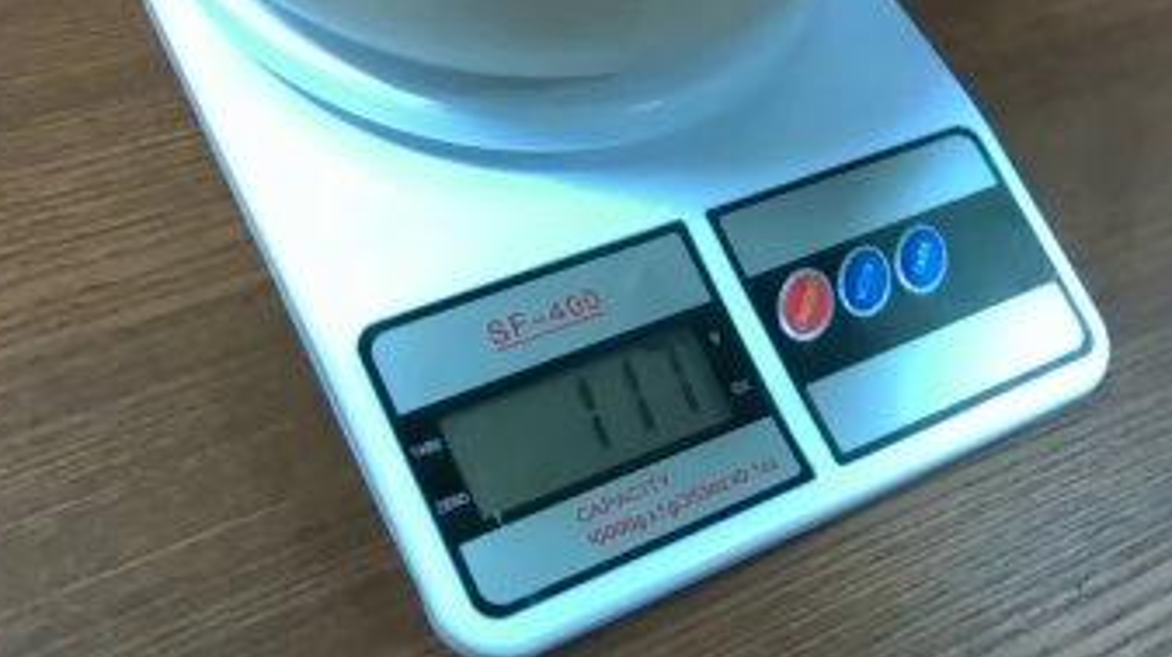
Query: What's the actual width across the display in metres? Round it.
Result: Just about 0.02 metres.
Query: Longest side of the display — how long in metres? Round it.
Result: My estimate is 0.05 metres.
Query: What distance is the display from the camera at in metres? Round it.
Result: Roughly 0.20 metres.
